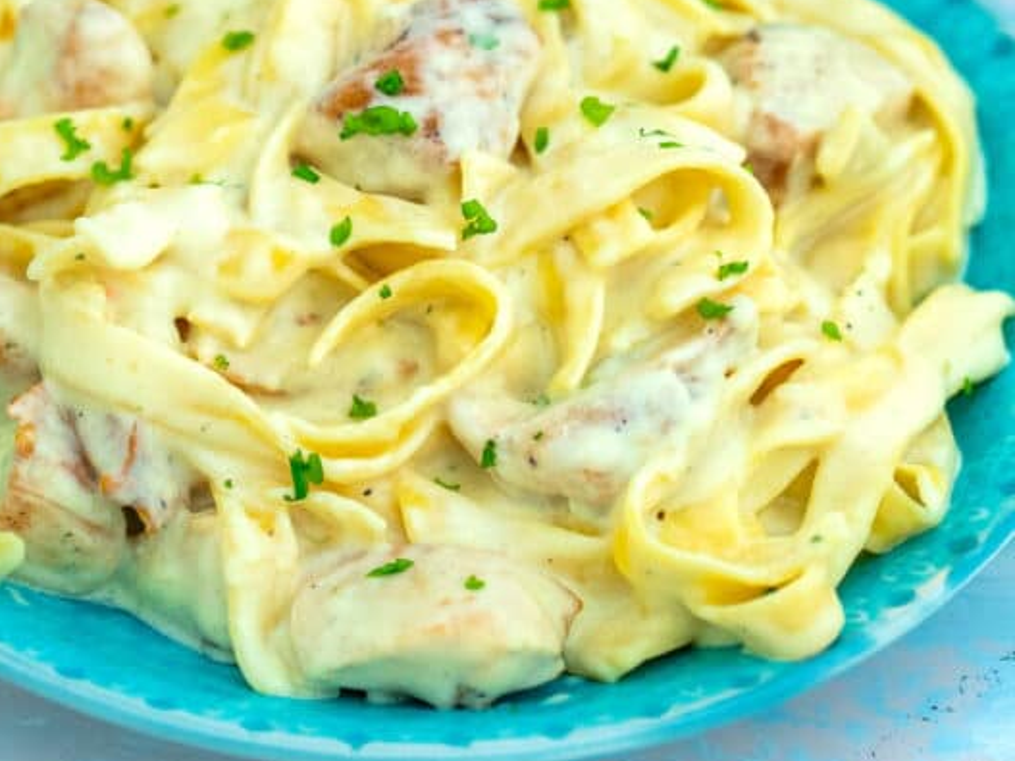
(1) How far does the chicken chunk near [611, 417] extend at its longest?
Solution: 4.3 centimeters.
